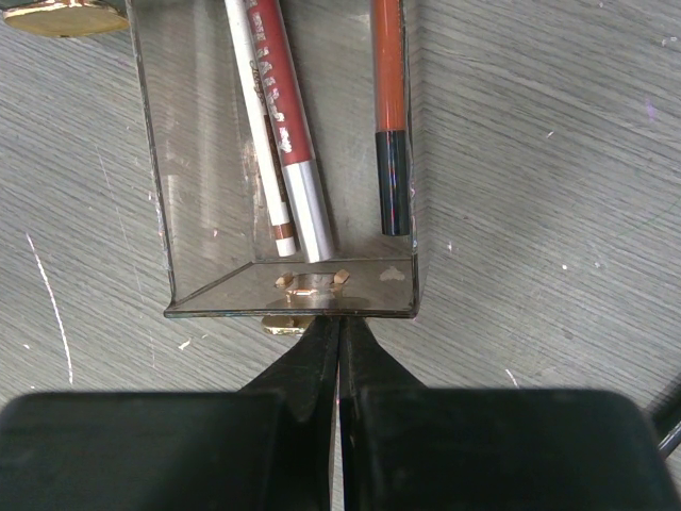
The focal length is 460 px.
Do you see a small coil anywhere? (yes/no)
no
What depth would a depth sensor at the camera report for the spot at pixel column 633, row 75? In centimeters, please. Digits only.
16.1
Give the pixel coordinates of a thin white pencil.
column 259, row 138
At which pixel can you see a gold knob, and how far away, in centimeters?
column 287, row 324, 15.1cm
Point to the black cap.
column 393, row 183
